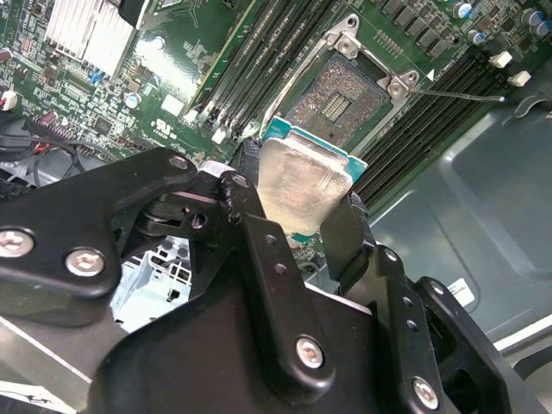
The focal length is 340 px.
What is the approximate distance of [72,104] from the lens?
246mm

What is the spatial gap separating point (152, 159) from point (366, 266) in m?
0.08

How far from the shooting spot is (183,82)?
0.24 metres

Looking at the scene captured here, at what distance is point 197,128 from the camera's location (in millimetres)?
256

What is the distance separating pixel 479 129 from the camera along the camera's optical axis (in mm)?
248

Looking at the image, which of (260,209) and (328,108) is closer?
(260,209)

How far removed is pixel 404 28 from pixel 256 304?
0.21 meters

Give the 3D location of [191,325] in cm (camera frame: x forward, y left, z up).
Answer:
(6.3, 1.5, -2.2)

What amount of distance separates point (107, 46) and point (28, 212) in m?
0.19

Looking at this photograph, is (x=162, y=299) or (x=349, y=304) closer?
(x=349, y=304)

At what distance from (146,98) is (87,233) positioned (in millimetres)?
203

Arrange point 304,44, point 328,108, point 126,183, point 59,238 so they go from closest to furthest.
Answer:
1. point 59,238
2. point 126,183
3. point 304,44
4. point 328,108

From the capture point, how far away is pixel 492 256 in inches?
7.46

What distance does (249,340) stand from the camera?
6.6cm

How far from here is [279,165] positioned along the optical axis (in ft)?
0.46

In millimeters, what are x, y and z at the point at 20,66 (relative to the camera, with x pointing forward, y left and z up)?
(231, 174, 95)

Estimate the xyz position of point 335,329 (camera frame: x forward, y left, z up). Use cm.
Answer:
(8.0, -1.4, -2.9)

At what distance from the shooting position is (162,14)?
18.0 centimetres

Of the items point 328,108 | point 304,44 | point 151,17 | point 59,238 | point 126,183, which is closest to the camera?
point 59,238

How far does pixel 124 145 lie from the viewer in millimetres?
264

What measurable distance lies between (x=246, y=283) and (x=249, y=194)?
37 millimetres

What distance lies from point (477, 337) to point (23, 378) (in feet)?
0.36

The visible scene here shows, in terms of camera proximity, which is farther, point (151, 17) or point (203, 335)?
point (151, 17)
